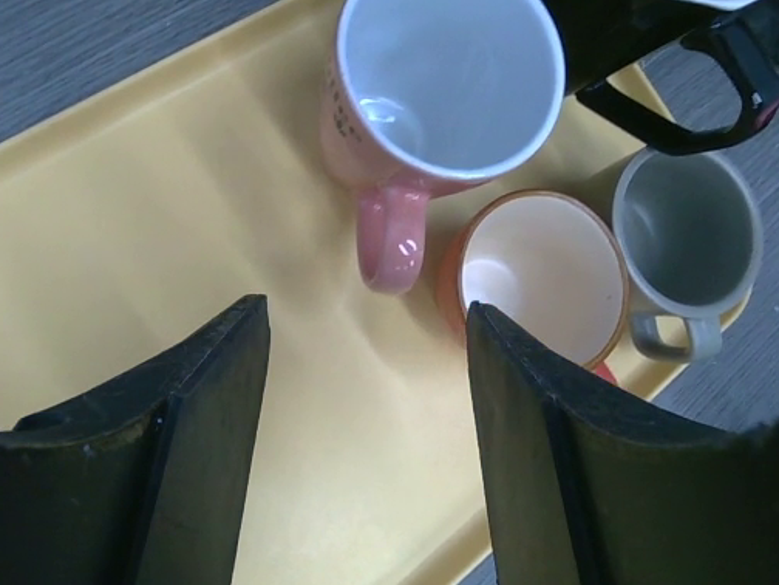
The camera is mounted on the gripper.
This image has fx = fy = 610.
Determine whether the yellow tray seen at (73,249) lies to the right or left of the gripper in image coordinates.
left

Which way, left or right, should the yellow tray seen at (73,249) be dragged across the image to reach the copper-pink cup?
right

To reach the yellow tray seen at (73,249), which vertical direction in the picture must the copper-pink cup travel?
down

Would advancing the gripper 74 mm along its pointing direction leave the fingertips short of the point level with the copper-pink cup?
yes

